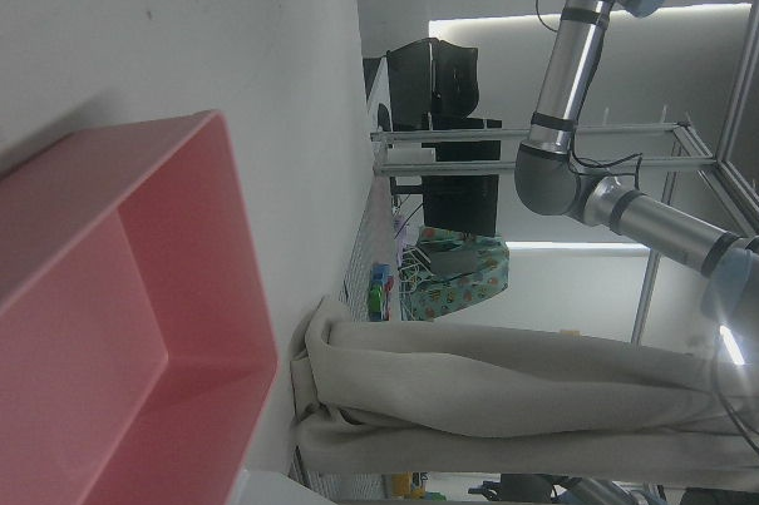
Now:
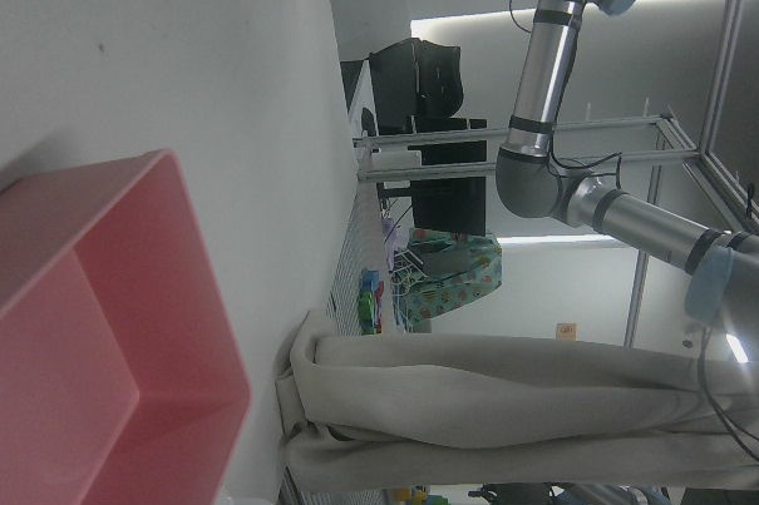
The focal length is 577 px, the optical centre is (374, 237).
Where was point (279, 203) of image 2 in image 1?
[300, 187]
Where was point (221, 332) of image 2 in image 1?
[253, 298]
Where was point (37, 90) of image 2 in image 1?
[89, 49]
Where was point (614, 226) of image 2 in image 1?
[631, 226]
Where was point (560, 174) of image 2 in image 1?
[579, 172]
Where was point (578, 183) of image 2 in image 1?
[597, 182]
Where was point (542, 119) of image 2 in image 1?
[565, 117]
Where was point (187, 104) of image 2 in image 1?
[222, 79]
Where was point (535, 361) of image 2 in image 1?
[547, 355]
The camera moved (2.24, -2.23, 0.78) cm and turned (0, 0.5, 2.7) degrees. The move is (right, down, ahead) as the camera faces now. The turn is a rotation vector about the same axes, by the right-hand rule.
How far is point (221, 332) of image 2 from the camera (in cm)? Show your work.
In image 1: (253, 298)
Lens distortion: small
Corrected for the turn = (253, 298) rotated by (0, -0.5, -2.7) degrees = (251, 304)
Shift in x = 251 - 221 = 30 px
Pixels from centre = 251 - 374 = -123 px
Depth = (focal length × move right - pixels from centre × move ahead) / shift = (577 × 2.24 - (-123) × 0.78) / 30 = (1292.48 - (-95.94)) / 30 = 1388.42 / 30 = 46.3 cm
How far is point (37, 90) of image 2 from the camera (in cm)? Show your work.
In image 1: (89, 49)
Lens distortion: small
Corrected for the turn = (89, 49) rotated by (0, -0.5, -2.7) degrees = (74, 62)
Shift in x = 74 - 37 = 37 px
Pixels from centre = 74 - 374 = -300 px
Depth = (focal length × move right - pixels from centre × move ahead) / shift = (577 × 2.24 - (-300) × 0.78) / 37 = (1292.48 - (-234)) / 37 = 1526.48 / 37 = 41.3 cm
